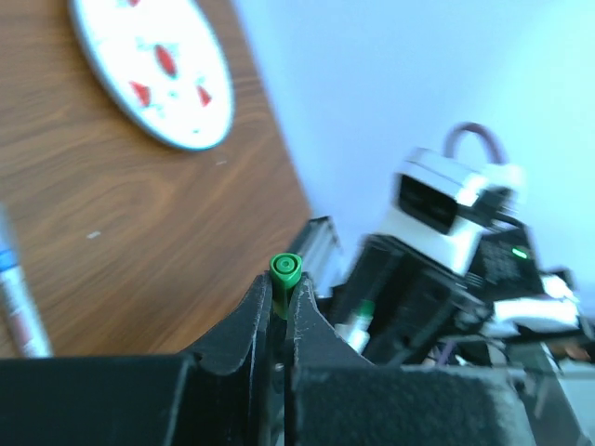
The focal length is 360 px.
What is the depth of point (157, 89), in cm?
36.8
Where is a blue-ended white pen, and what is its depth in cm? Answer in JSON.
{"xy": [30, 334], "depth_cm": 21.6}
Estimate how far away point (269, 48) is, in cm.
67.3
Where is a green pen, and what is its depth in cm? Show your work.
Pixel: (285, 265)
Edge pixels: (285, 253), (285, 319)
Size in the image = 319 - 253 = 66 px
Real size ≈ 2.4 cm
Depth = focal length · real size / size in the image = 360 · 2.4 / 66 = 13.1 cm
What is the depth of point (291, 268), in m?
0.136
